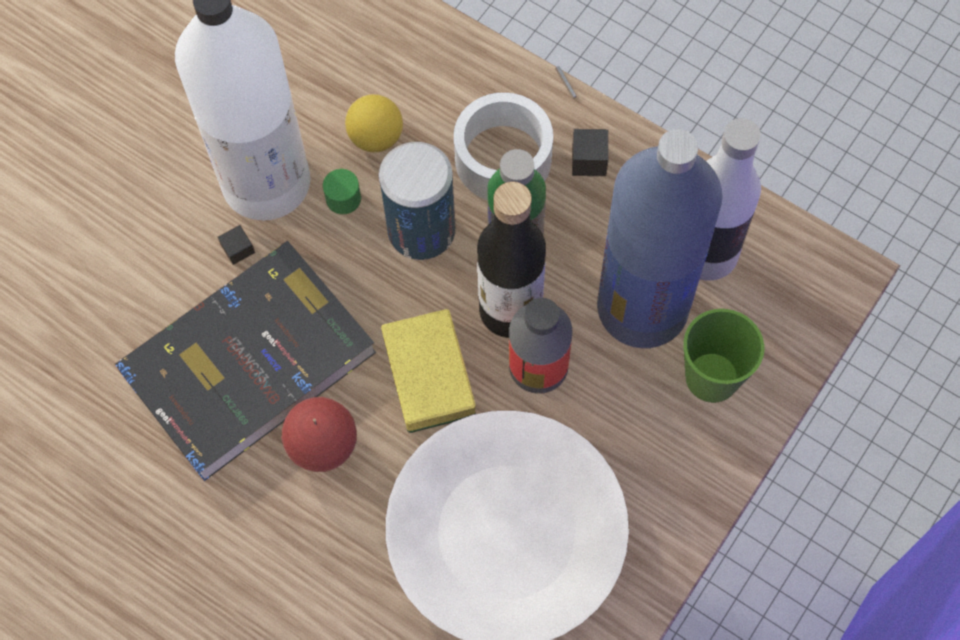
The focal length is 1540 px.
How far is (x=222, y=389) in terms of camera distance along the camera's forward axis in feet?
4.610

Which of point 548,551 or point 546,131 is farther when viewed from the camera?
point 546,131

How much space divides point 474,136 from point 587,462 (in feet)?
1.177

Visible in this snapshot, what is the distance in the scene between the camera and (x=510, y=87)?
5.097ft

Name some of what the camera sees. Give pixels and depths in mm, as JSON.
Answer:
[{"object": "ball", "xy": [374, 123], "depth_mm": 1479}, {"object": "plate", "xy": [506, 528], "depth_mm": 1375}]

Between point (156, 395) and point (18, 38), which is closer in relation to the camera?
point (156, 395)

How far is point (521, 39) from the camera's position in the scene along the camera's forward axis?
2.664 meters

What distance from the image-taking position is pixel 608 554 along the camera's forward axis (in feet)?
4.431

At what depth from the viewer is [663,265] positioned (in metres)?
1.270

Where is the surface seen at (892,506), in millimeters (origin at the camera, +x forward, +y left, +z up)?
(2340, -627, -284)

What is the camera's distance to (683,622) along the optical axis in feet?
7.468

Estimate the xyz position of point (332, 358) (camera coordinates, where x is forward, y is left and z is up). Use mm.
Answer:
(1415, 136, -35)

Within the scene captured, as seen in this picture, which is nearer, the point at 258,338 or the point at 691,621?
the point at 258,338

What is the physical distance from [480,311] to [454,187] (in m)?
0.142

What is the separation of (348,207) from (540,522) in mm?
360

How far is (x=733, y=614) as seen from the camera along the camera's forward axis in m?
2.280

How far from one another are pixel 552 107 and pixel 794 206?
0.850ft

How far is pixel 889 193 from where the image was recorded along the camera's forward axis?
2.542 meters
